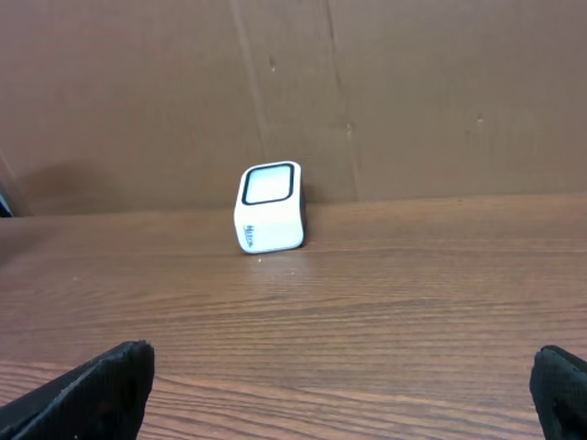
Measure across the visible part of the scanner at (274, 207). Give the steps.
Actual size: about 9.3 cm
Endpoints: (234, 209), (303, 206)
Size in the image = sqrt((303 - 234)^2 + (209 - 206)^2) = 69 px
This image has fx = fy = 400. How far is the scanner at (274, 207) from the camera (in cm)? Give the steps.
Distance = focal length * actual size / size in the image = 400 * 9.3 / 69 = 53.9 cm
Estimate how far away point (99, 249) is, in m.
0.634
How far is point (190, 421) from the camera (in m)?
0.308
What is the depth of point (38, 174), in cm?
81.6
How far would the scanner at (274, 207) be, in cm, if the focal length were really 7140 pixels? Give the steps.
Distance = focal length * actual size / size in the image = 7140 * 9.3 / 69 = 962.3 cm
